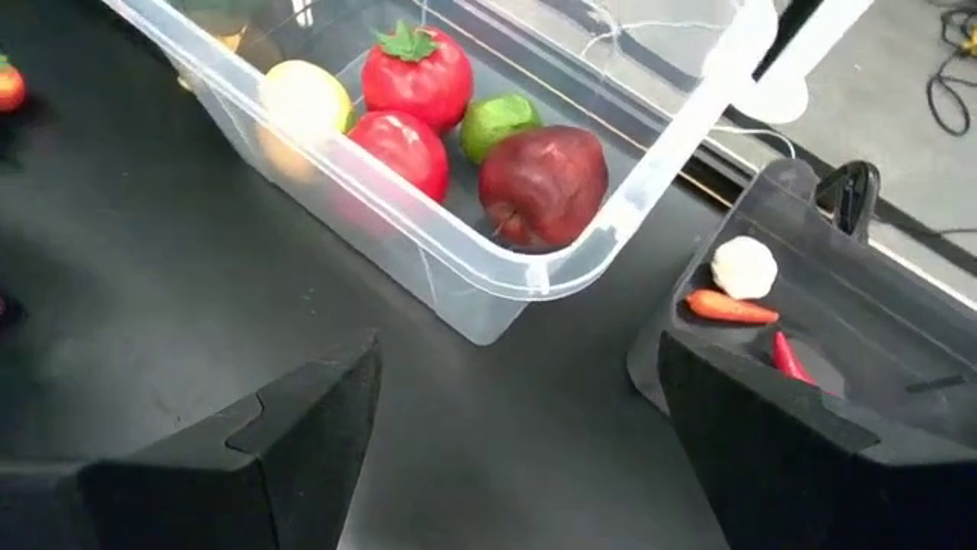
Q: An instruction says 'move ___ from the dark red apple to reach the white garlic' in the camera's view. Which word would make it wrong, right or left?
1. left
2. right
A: 1.
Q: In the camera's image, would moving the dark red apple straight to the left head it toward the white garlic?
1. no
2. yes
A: 1.
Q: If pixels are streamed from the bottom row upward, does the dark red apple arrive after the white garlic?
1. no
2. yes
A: 2.
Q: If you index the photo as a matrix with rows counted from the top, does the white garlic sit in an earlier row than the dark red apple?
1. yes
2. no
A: 2.
